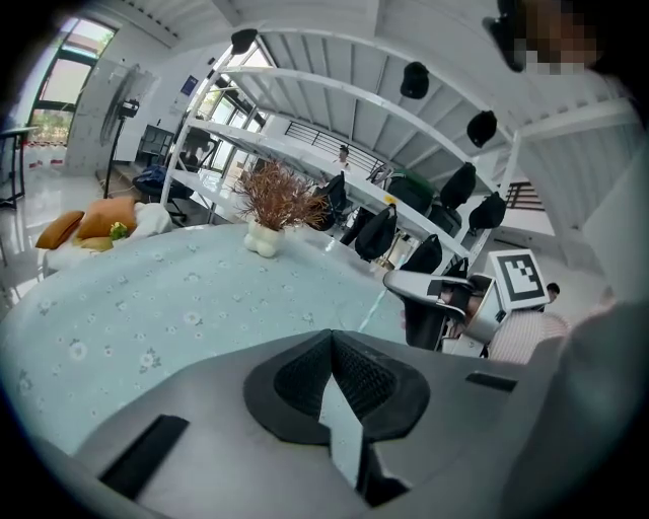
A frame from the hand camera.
point (260, 352) camera distance (millimetres): 74
the potted plant @ (273, 198) camera distance (millimetres): 320
point (334, 136) camera distance (millimetres): 1052
point (304, 328) camera distance (millimetres): 246
point (307, 206) camera distance (millimetres): 378
point (223, 160) camera distance (millimetres): 4029
